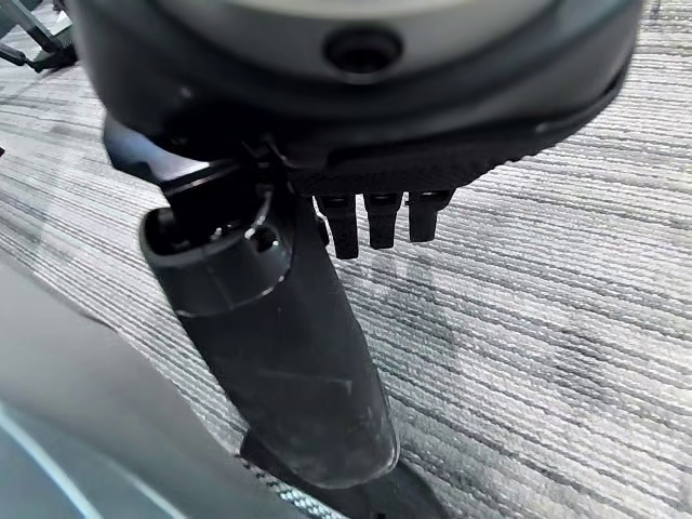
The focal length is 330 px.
Operator: Which is nearest the camera out of pixel [258, 378] and pixel [72, 428]?
a. pixel [258, 378] b. pixel [72, 428]
Robot: a
Operator: Pixel [302, 354] is how far from the camera?
a. 3.5 cm b. 10.1 cm c. 7.1 cm d. 5.0 cm
Robot: c
Operator: Tell me the distance between pixel [450, 53] and pixel [314, 128].
a. 2.1 cm b. 1.1 cm c. 0.3 cm d. 0.5 cm
Robot: a
Operator: Is pixel [314, 128] out past 7.3 cm from the camera?
a. No b. Yes
Robot: a
Operator: Need depth of pixel [450, 53] from the camera.
a. 8.3 cm b. 2.1 cm c. 4.2 cm d. 16.3 cm
Robot: c
Operator: Check whether the distance from the camera to pixel [222, 82] is below 2 cm.
a. Yes b. No
Robot: b
Operator: What's the range from the camera to pixel [270, 280]?
a. 3.0 cm b. 6.2 cm
Robot: b
